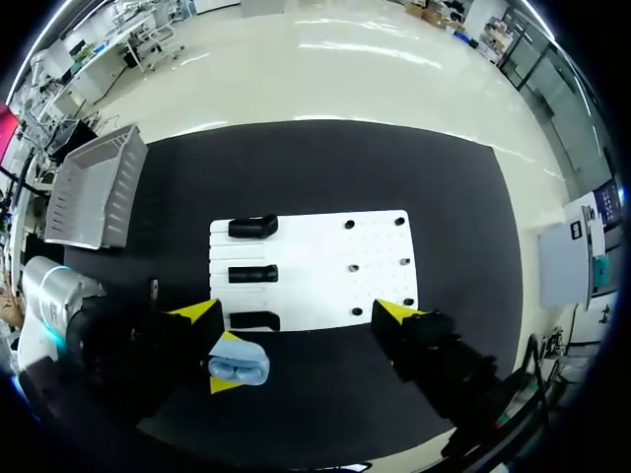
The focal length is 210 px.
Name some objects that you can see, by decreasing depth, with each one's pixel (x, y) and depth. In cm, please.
- white pegboard: [333, 268], 27.5 cm
- black handle: [250, 228], 26.0 cm
- black handle: [269, 273], 23.7 cm
- black handle: [254, 319], 23.4 cm

